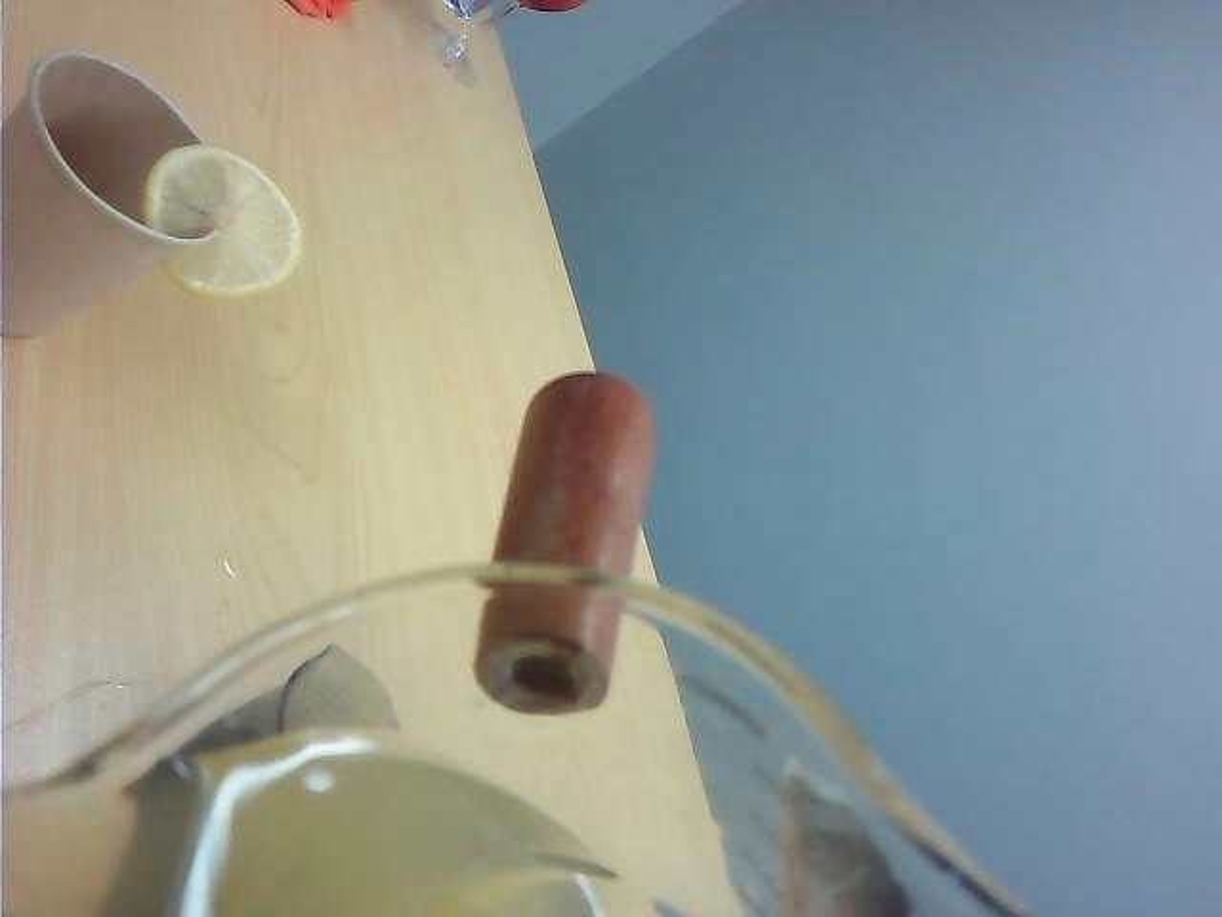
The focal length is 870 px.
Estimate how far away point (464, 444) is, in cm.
58.5
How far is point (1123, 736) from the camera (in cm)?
136.1
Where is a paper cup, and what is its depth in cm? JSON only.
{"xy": [77, 191], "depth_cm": 28.0}
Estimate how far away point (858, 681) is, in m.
1.607
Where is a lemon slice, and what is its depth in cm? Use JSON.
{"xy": [226, 218], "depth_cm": 33.0}
